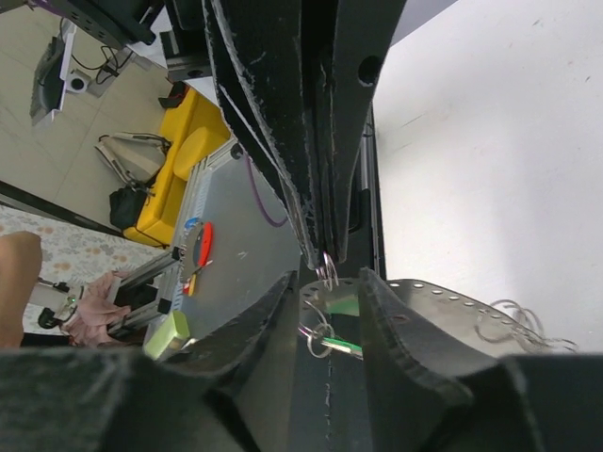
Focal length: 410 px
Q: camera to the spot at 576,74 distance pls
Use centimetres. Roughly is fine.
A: Somewhere near 43 cm.
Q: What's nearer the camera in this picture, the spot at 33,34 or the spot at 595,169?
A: Looks like the spot at 595,169.
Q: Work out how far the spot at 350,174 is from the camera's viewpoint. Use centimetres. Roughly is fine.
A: That's 14 cm.
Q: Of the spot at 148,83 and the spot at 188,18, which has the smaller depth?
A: The closer one is the spot at 188,18.
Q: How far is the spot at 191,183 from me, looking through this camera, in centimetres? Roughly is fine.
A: Looks like 109 cm.
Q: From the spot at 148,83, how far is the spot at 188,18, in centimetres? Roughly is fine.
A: That's roughly 346 cm.
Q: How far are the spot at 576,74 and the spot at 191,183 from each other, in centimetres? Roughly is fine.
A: Just about 89 cm.
